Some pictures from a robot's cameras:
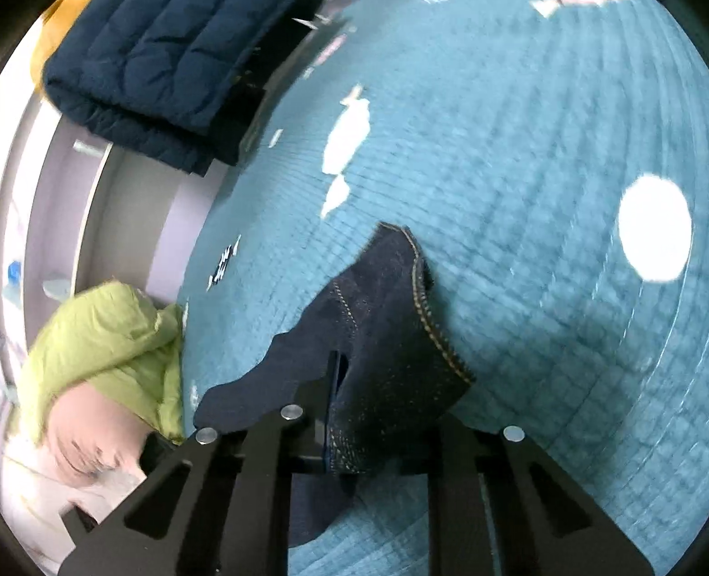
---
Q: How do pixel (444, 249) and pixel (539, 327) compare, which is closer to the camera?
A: pixel (539, 327)
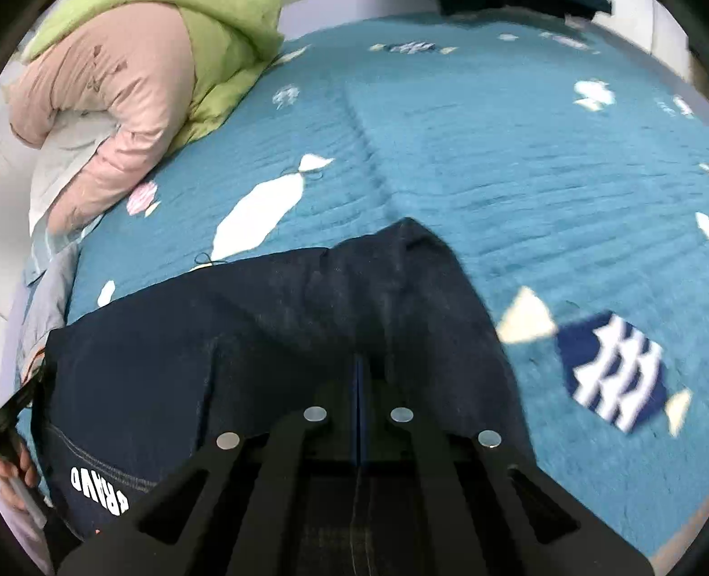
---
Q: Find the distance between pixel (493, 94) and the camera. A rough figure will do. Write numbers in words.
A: twenty-three centimetres
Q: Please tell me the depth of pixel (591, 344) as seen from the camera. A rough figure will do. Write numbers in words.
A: eleven centimetres
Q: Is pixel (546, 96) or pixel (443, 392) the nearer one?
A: pixel (443, 392)
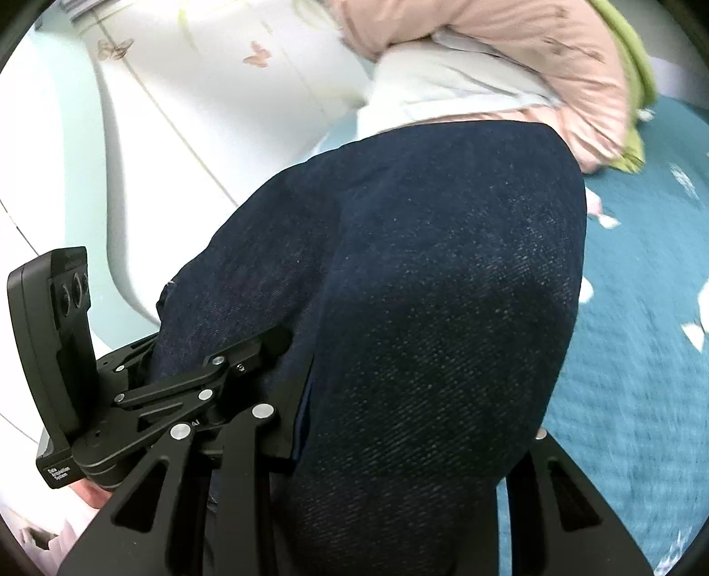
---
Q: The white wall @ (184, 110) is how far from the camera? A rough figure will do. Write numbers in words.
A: forty-three centimetres
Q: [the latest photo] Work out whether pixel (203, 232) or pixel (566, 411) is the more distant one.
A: pixel (203, 232)
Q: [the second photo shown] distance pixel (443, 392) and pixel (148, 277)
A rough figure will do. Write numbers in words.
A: twenty-nine centimetres
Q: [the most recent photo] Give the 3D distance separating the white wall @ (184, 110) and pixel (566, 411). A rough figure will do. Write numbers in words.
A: eighty-one centimetres
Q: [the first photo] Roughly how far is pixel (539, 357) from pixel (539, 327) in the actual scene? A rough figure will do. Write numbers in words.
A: one centimetre
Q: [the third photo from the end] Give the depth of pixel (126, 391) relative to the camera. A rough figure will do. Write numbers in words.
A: forty centimetres
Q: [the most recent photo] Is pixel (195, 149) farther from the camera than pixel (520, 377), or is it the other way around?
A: pixel (195, 149)
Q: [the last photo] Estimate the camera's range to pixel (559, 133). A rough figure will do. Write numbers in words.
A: twenty-nine centimetres
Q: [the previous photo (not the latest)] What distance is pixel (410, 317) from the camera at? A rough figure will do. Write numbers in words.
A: thirteen centimetres
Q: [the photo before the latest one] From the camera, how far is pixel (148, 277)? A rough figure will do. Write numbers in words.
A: twenty-three centimetres
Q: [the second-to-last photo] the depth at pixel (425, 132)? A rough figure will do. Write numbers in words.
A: twenty-two centimetres
